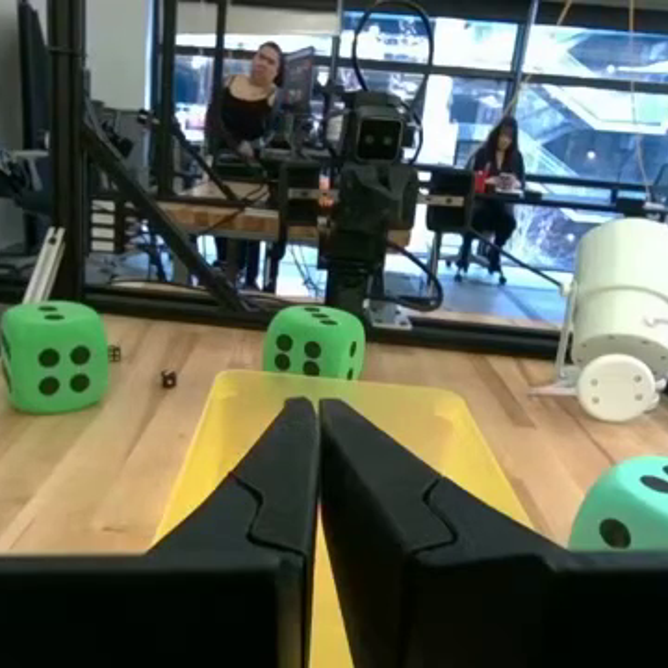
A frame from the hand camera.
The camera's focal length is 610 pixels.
> The gripper needs to line up with the green die at x=54, y=349; what side-to-side move does that take?
187 mm to the left
> What's the remaining forward stroke to the green die at x=54, y=349?
Approximately 369 mm
> Approach-axis distance from fingertips to the teal die at x=314, y=346, please.
Approximately 393 mm
